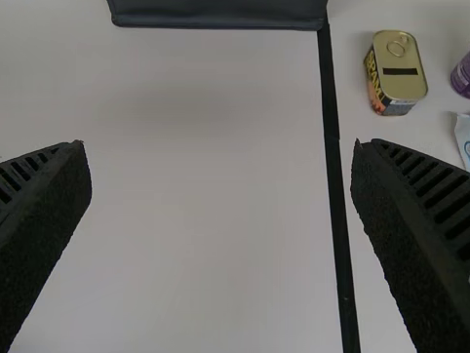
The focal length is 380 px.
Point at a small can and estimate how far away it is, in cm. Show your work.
Location: (396, 77)
Opposite edges: (386, 30), (402, 114)
Size in pixels = sqrt((402 - 386)**2 + (114 - 30)**2) = 86 px
Physical size ~ 10.9 cm
Depth = focal length * physical size / size in pixels = 380 * 10.9 / 86 = 48.2 cm
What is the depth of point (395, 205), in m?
0.085
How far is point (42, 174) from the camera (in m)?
0.092
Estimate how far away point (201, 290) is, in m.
0.399
